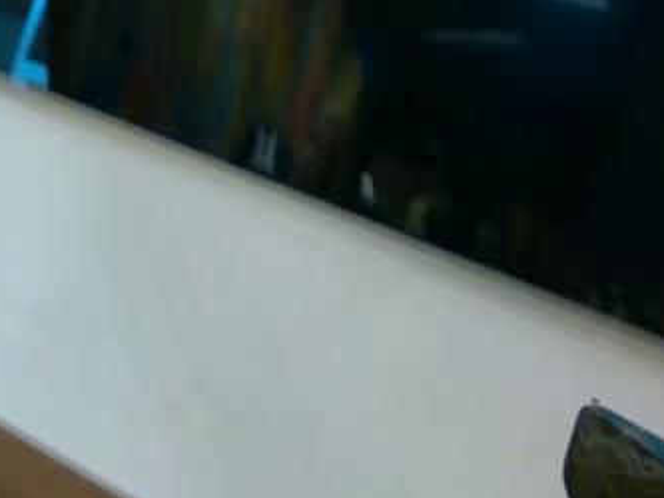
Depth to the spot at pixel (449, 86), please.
648 mm.
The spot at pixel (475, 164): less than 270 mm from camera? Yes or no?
No.
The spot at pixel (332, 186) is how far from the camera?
672 mm.
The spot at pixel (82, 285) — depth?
690 mm.
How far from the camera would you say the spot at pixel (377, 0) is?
650 mm.
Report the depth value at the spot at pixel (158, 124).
696 mm.
